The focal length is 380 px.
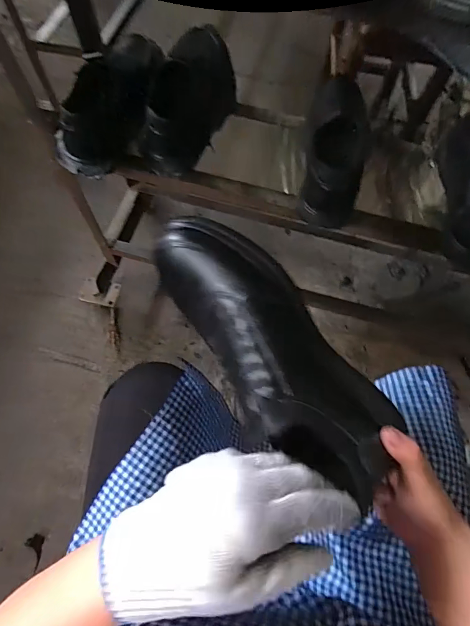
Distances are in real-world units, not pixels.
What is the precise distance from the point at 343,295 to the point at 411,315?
20.2 centimetres

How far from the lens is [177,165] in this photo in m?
0.625

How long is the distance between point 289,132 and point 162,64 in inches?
9.16

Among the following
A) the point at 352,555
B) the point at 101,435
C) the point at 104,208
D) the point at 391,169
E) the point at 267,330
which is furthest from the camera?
the point at 104,208

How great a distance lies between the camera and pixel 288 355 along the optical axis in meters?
0.321

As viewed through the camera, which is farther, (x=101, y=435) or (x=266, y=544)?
(x=101, y=435)

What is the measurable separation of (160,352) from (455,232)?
0.747m

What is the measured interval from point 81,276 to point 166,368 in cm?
74.5

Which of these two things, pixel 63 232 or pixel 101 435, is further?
pixel 63 232

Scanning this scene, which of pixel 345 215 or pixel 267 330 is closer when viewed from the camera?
pixel 267 330

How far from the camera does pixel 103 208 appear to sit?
4.646ft

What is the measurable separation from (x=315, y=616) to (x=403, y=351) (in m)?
0.908

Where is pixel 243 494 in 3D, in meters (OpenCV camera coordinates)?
(0.005, 0.110, 0.231)

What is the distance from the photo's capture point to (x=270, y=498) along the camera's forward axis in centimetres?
23.4

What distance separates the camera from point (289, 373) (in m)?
0.315

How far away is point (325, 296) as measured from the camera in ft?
3.693

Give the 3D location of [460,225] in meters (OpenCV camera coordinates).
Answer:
(0.325, -0.126, 0.549)

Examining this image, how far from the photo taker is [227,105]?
67.7 centimetres

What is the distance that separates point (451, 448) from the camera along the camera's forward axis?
468mm

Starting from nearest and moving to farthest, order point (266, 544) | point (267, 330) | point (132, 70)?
1. point (266, 544)
2. point (267, 330)
3. point (132, 70)

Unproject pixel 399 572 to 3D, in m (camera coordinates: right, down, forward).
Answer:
(0.177, 0.280, 0.413)

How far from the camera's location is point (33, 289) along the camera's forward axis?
112.0cm

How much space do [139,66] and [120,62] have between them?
0.091 feet
